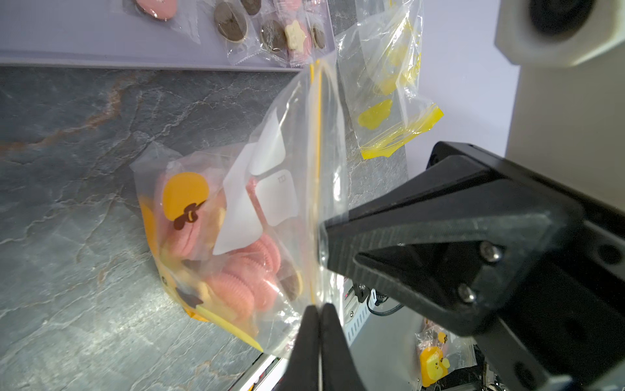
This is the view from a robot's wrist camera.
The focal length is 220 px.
Is the ziploc bag at (378, 46) sitting left or right of the fingertips?
Hmm, right.
Estimate the camera's range to the lilac plastic tray at (66, 33).
Somewhere near 14.2 centimetres.
What forward distance along the gripper's pointing direction separates the fingertips from the ziploc bag at (378, 46)?
33.6 centimetres forward.
